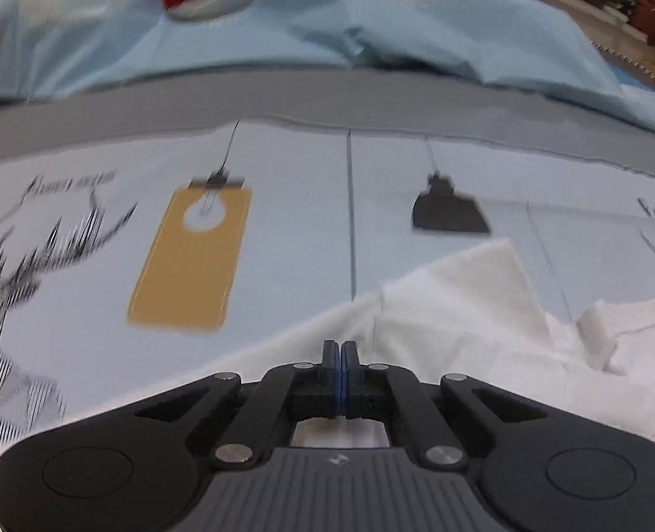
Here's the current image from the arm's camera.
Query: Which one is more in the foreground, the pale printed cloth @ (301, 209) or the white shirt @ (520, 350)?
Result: white shirt
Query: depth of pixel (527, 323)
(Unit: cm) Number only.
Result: 16.6
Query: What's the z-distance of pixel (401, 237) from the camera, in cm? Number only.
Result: 21.3
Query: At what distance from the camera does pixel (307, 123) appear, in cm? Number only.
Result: 29.8
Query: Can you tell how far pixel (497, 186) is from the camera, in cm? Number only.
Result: 25.1
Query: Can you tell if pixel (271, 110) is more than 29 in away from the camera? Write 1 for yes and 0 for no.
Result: 0
